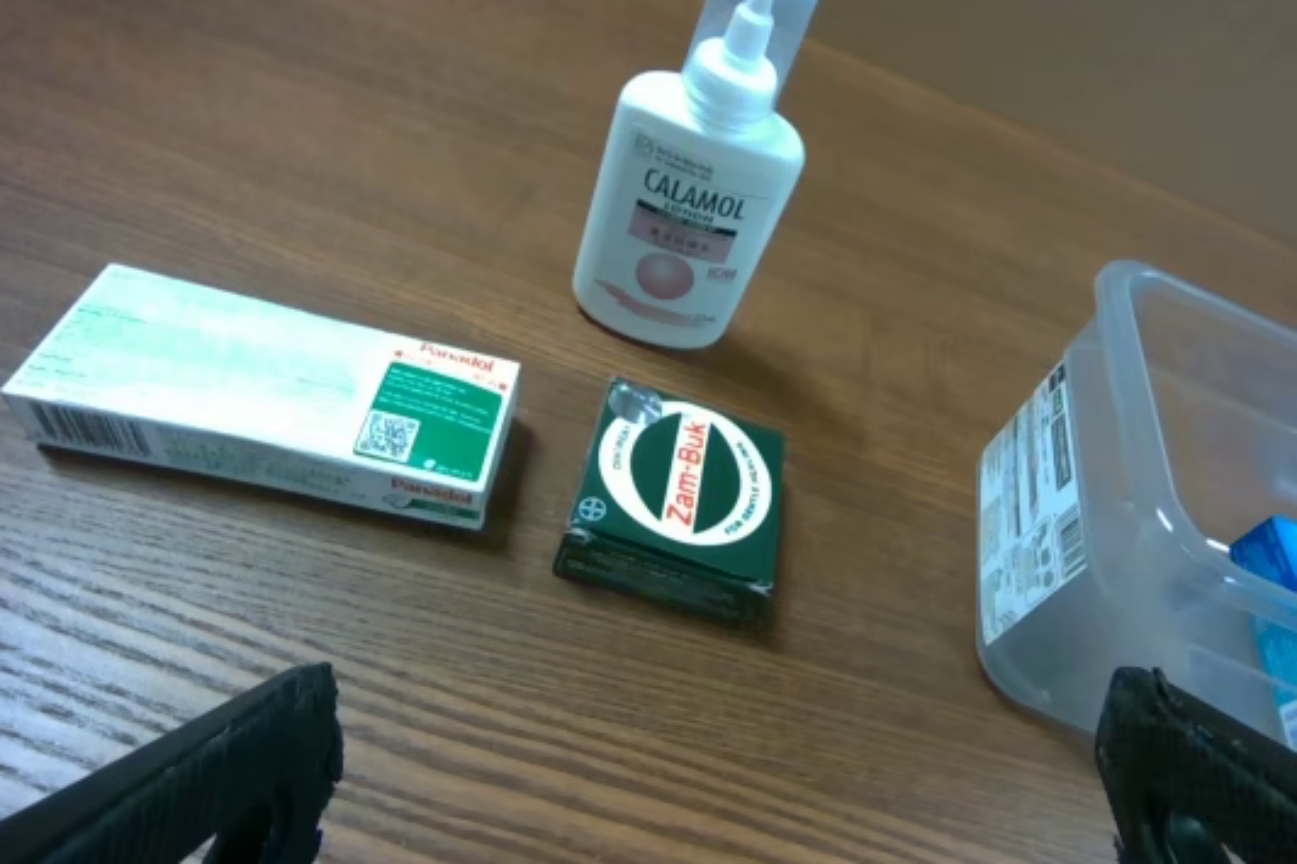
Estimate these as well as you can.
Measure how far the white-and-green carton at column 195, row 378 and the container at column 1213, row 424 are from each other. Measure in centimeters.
34 centimeters

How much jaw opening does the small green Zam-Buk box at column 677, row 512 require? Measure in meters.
0.06 meters

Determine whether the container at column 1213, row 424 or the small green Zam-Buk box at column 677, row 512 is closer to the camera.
The small green Zam-Buk box

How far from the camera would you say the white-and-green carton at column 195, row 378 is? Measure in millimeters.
208 millimeters

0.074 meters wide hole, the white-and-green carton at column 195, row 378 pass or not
Yes

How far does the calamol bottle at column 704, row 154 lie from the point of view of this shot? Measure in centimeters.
24 centimeters

